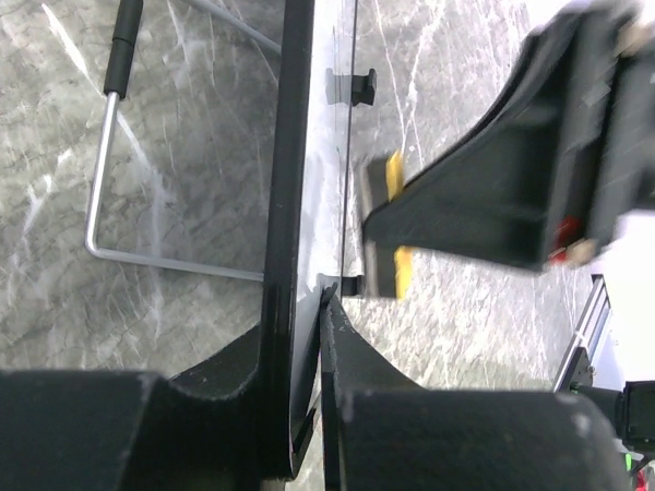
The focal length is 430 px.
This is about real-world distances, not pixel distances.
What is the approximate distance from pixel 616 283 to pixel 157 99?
33.11 inches

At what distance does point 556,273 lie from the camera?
618 mm

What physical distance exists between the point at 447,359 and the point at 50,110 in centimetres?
35.9

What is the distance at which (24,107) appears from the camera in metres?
0.185

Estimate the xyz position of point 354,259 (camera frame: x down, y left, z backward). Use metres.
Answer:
(0.010, -0.020, -0.322)

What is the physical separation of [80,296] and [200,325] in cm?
6.3

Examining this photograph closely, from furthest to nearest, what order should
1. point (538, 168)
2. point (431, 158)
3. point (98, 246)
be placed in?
point (431, 158) > point (98, 246) > point (538, 168)

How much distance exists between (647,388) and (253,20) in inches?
23.84

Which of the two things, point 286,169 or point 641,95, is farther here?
point 641,95

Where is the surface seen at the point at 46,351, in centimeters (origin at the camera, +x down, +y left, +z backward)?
(4.6, 12.2, -18.3)

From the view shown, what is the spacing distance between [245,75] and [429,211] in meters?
0.151

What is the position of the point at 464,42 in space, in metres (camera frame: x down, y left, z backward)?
(-0.226, -0.152, -0.476)

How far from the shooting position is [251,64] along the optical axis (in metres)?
0.270

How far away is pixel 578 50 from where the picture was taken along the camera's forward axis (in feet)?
0.499

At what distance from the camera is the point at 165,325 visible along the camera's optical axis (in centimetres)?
22.0

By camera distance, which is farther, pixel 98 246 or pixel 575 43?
pixel 98 246

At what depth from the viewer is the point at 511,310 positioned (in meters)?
0.505

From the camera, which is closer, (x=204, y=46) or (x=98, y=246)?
(x=98, y=246)

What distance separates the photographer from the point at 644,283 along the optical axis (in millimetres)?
746

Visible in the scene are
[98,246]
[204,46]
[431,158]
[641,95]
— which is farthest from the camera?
[431,158]

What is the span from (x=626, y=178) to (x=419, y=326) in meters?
0.240

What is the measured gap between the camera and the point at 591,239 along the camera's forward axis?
165 millimetres

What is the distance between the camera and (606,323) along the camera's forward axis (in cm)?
77.4
